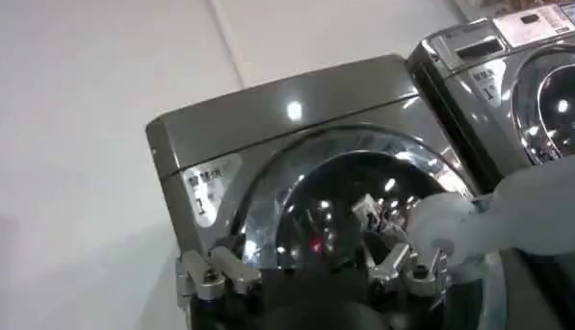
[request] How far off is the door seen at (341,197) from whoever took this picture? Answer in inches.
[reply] Around 27.1 inches.
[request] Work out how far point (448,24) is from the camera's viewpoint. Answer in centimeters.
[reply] Point (448,24) sits about 211.2 centimeters away.
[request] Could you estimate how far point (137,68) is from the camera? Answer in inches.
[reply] It's roughly 61.6 inches from the lens.
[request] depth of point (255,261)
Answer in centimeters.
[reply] I'd estimate 54.3 centimeters.
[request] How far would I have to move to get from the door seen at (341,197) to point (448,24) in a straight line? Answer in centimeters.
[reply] Looks like 200.0 centimeters.
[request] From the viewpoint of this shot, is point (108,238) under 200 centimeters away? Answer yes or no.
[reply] Yes
